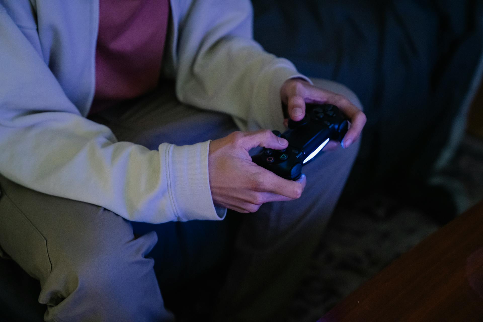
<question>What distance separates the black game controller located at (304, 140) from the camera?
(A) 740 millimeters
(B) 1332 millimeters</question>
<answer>A</answer>
